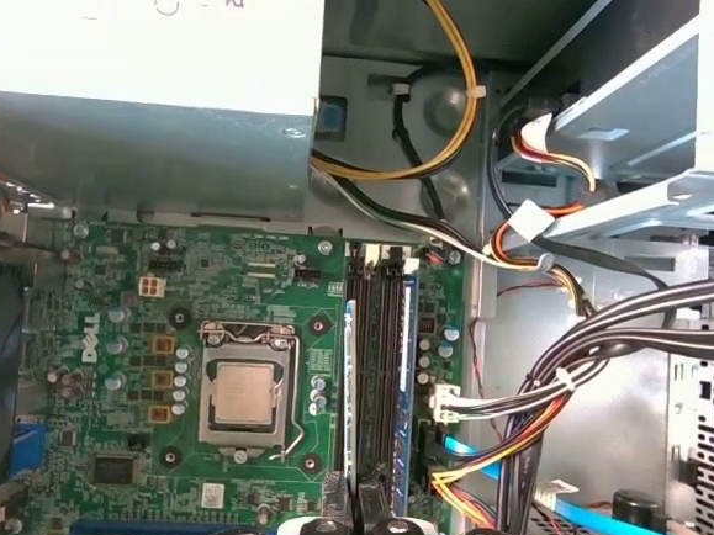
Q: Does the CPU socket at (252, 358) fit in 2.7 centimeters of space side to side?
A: Nope.
